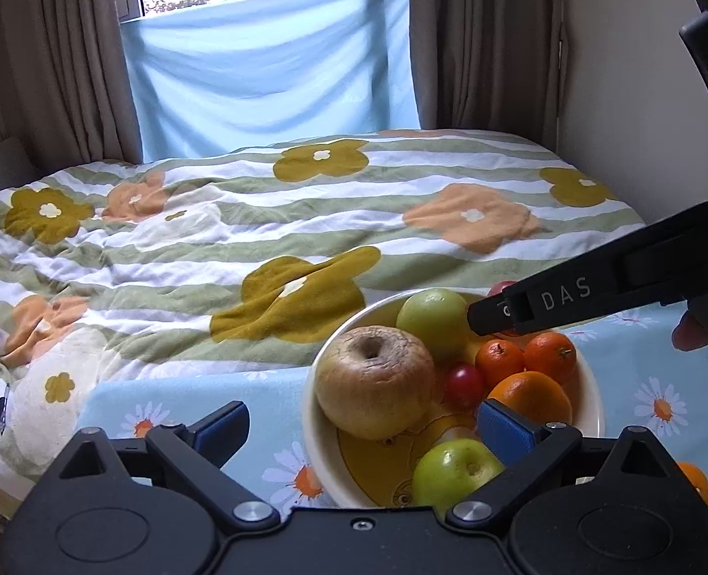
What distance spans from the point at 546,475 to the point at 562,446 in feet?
0.046

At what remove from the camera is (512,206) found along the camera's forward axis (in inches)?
30.59

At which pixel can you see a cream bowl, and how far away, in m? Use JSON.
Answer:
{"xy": [318, 447], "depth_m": 0.204}

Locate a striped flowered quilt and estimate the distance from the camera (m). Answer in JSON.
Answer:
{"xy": [268, 224], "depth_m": 0.820}

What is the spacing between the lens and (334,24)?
114.7 centimetres

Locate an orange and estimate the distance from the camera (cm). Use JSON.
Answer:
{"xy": [538, 402], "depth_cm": 19.2}

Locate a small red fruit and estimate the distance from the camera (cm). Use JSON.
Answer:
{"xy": [464, 385], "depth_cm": 23.2}

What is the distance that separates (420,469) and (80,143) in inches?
63.29

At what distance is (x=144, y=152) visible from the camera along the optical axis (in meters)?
1.361

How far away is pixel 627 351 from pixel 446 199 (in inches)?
24.12

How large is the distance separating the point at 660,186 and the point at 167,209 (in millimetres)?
1387

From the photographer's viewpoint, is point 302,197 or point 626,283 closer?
point 626,283

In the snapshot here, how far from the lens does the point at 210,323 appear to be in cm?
59.3

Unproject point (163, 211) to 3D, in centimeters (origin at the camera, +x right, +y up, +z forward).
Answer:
(-52.9, 21.9, 92.2)

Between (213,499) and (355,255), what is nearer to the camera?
(213,499)

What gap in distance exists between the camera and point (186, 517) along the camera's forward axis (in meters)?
0.053

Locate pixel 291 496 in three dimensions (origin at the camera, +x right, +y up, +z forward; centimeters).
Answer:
(-4.2, -13.5, 21.1)

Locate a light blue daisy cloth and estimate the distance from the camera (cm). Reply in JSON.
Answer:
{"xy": [169, 407], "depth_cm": 26.7}

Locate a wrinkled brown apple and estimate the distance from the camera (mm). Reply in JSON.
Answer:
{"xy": [374, 378], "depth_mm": 198}

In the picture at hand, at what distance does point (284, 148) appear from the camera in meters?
1.096

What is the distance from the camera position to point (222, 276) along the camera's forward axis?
2.282 feet

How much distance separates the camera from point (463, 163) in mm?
965

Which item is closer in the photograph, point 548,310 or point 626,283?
point 626,283
